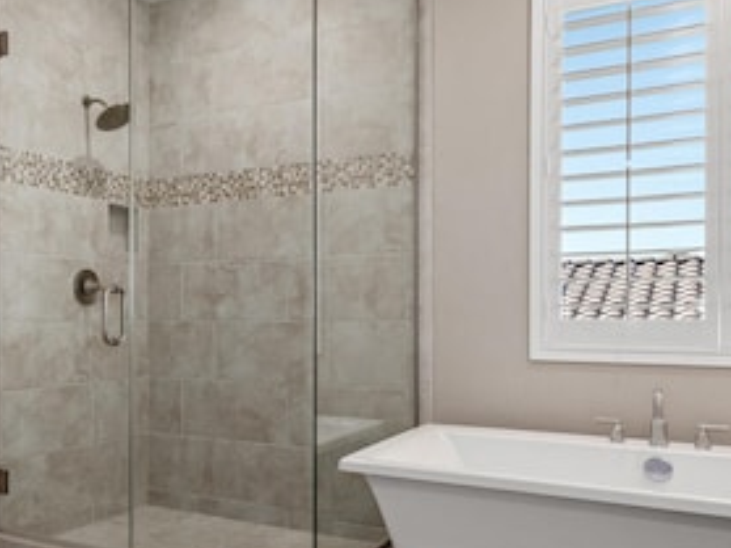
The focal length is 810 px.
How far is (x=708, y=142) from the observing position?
3137 mm

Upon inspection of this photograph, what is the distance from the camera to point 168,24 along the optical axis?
3082 mm

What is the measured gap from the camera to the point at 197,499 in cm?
304

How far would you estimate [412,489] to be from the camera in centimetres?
237

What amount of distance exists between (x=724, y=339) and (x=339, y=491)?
1.43 meters

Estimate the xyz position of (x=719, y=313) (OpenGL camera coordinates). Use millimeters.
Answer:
(1175, -144, -3129)

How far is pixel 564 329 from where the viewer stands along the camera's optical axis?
130 inches

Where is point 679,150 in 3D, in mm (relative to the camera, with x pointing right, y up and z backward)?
(1053, 422, -3163)

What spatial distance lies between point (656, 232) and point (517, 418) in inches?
33.3

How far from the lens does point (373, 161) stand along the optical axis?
3.21 m

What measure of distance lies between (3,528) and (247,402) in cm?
120

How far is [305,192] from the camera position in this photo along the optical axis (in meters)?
2.80

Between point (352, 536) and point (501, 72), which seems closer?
point (352, 536)

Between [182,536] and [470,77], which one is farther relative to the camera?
[470,77]

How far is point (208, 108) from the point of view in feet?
9.93

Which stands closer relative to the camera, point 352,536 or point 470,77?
point 352,536

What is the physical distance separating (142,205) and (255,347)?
75cm

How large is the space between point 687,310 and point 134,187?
6.76ft

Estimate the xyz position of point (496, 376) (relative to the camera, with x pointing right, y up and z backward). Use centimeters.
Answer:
(49, -41, -339)

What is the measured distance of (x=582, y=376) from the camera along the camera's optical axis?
3284mm

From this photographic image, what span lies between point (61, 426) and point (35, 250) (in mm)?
751
